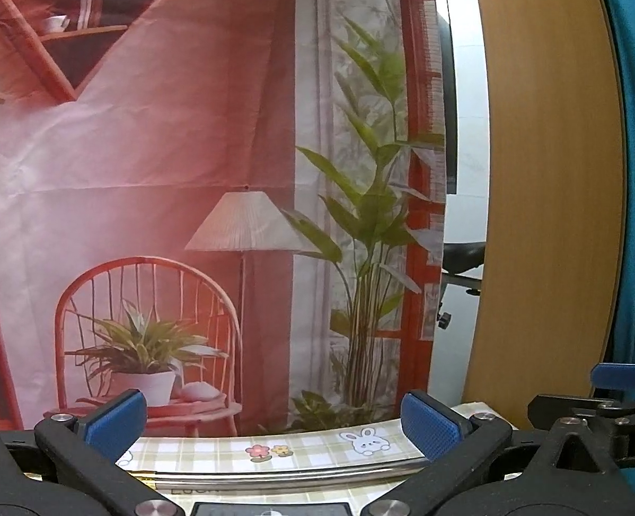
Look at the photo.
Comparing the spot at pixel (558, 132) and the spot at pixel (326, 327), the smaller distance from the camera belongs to the spot at pixel (558, 132).
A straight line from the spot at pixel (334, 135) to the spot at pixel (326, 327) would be 42.5cm long.
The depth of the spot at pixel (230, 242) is 79.0cm.
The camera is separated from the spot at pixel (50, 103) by 62.4cm.
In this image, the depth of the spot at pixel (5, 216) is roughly 61.7cm.
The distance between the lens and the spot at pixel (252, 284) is 81.8cm.
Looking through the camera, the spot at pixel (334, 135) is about 83.4cm away.
